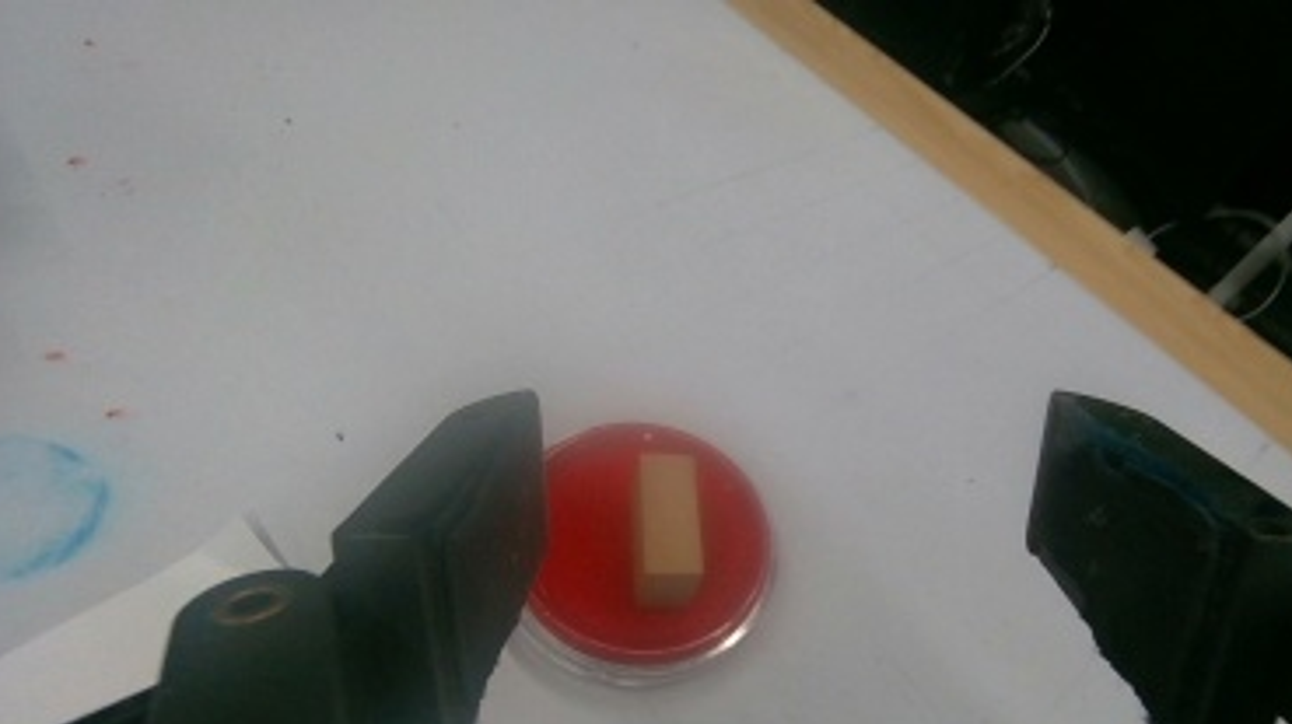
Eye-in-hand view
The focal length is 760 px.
(1) From the image, estimate how long the small wooden stamp block really is. Measure in mm.
Solution: 39
(2) What's the grasp width for the small wooden stamp block (mm)?
Solution: 16
